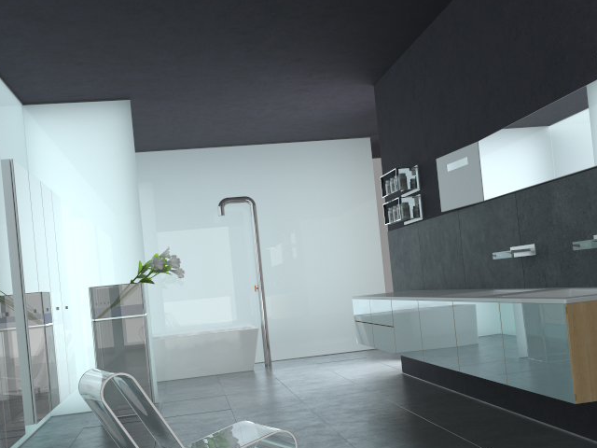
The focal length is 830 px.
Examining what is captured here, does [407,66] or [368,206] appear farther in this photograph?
[368,206]

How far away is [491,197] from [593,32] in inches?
82.5

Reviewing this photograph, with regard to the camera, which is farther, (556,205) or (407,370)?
(407,370)

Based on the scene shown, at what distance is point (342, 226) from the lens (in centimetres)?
1463

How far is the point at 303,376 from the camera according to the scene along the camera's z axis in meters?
11.5

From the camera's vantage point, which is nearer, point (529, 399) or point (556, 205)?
point (556, 205)

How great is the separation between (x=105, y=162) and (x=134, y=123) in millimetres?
1755

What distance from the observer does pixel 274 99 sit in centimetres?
1122

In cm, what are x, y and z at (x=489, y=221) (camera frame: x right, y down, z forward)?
(168, -2, 719)

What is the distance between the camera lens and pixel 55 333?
8400mm

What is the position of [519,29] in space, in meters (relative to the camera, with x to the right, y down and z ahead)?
(1.69, -1.49, 6.33)

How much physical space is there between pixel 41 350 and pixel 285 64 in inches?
164

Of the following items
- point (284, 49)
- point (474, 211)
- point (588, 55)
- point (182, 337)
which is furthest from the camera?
point (182, 337)

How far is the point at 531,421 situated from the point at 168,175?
29.8 feet

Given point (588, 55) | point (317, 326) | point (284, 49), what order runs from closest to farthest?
1. point (588, 55)
2. point (284, 49)
3. point (317, 326)

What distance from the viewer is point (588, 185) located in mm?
5393

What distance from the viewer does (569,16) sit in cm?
553

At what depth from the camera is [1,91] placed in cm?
907

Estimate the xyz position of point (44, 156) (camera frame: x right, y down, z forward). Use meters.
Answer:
(-3.07, -0.81, 10.29)

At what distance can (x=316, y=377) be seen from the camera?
11195 mm

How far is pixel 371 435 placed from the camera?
671 cm

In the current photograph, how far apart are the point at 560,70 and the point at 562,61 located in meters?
0.07

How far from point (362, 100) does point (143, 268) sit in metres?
4.18
